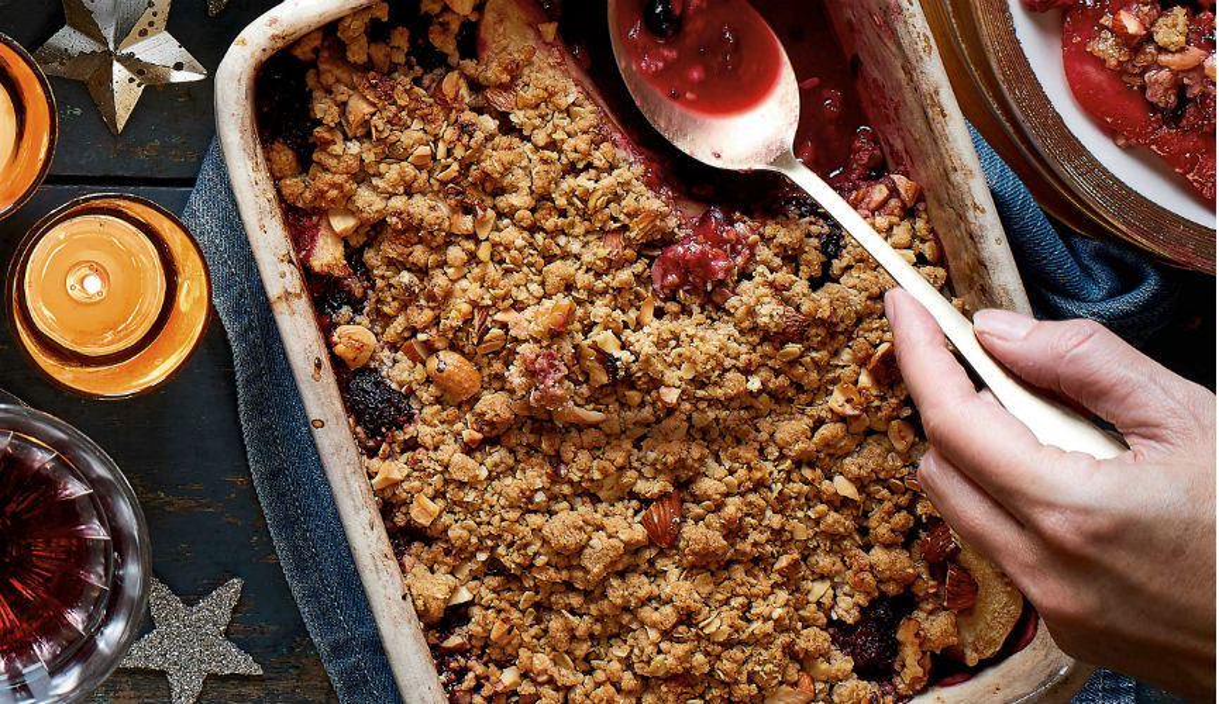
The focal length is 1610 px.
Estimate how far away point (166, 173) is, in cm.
53.1
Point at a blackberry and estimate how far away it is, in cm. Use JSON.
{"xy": [873, 638], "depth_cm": 48.9}
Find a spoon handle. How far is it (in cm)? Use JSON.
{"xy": [958, 330], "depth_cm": 44.6}
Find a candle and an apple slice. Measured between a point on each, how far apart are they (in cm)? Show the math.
Candle: pixel (109, 296), depth ≈ 51.3 cm
Apple slice: pixel (985, 610), depth ≈ 48.7 cm
Gap in the image plane ≈ 28.9 cm
Depth gap = 51.3 − 48.7 = 2.6 cm
Straight-line distance = √(gap in the image plane² + depth gap²) = √(28.9² + 2.6²) = 29.0 cm
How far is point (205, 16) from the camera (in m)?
0.523
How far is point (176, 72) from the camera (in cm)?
52.4
